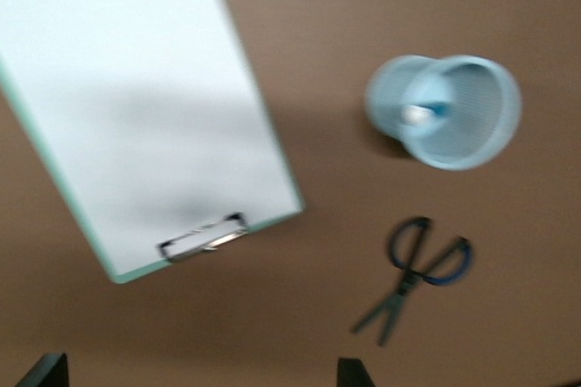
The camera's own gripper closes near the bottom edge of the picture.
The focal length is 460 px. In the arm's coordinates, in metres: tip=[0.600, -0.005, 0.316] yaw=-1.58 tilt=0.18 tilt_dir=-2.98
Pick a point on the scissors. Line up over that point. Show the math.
Scissors: pixel (461, 247)
Spot straight below the gripper: (212, 172)
Offset right in the image ≈ 0.273 m
Offset up in the image ≈ -0.091 m
Image right, in the arm's axes = (cos(yaw), sin(yaw)) = (cos(-1.58), sin(-1.58)) = (-0.009, -1.000)
Image up, in the arm's axes = (-sin(yaw), cos(yaw)) = (1.000, -0.009)
Move = offset right × image right + offset up × image up = 0.273 × (-0.009, -1.000) + (-0.091) × (1.000, -0.009) = (-0.093, -0.272) m
Goal = tip + move = (0.600, -0.005) + (-0.093, -0.272) = (0.507, -0.277) m
Distance to move = √((-0.093)² + (-0.272)²) = 0.287 m
Lined up before the move (within 0.02 m)? 0.287 ≥ 0.02, so no
